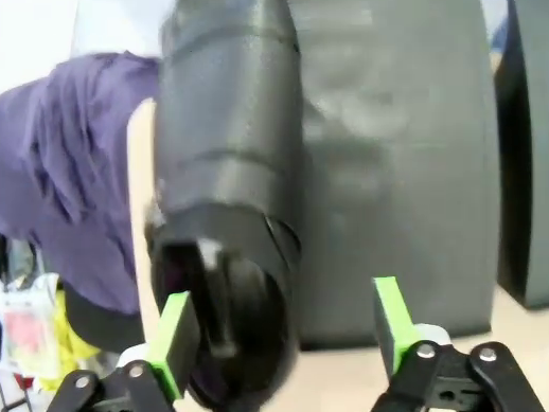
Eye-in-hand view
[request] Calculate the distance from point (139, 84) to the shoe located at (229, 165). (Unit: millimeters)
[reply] 413
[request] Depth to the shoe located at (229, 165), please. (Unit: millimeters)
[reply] 170
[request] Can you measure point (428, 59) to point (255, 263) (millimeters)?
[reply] 158
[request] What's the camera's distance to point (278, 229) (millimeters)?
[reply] 168
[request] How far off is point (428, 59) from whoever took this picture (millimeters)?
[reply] 207
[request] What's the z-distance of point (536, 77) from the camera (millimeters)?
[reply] 201
